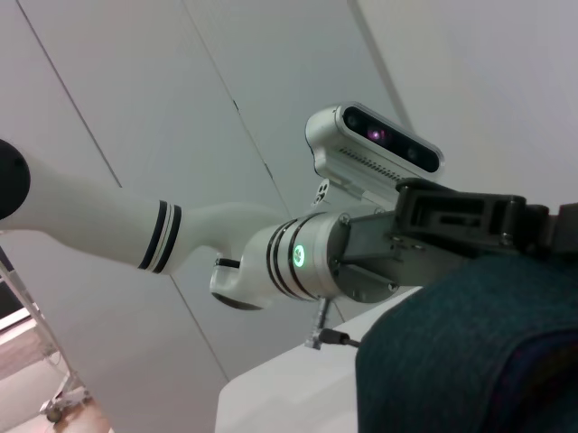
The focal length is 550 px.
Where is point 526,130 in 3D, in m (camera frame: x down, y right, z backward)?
(-0.126, 0.331, -0.787)

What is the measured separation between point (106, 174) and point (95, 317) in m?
0.37

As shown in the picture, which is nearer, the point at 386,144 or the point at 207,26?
the point at 386,144

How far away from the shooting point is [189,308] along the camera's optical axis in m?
1.39

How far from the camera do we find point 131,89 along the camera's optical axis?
1.28 meters

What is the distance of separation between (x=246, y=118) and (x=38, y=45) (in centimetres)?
49.5

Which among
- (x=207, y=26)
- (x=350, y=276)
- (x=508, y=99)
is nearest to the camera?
(x=350, y=276)

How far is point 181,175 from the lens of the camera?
52.20 inches

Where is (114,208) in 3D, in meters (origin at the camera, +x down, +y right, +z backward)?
(-0.007, -0.130, -0.396)

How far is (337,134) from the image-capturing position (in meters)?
0.32

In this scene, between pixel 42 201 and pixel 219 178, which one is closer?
pixel 42 201

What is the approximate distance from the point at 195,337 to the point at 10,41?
827 mm

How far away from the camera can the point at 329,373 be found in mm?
570

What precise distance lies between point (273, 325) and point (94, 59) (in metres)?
0.77

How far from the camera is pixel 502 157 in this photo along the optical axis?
0.90 metres

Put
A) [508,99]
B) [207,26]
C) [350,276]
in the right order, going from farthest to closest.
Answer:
[207,26], [508,99], [350,276]

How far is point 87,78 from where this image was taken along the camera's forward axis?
4.163 feet

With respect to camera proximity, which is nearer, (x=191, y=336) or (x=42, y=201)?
(x=42, y=201)

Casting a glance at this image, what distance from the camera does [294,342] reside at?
4.647 feet

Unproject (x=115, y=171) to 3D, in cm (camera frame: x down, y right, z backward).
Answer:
(-11.3, -43.1, -131.9)

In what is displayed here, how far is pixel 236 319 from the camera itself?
140.8 centimetres

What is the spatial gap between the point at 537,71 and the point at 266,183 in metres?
0.75

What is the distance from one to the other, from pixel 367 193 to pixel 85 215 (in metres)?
0.20
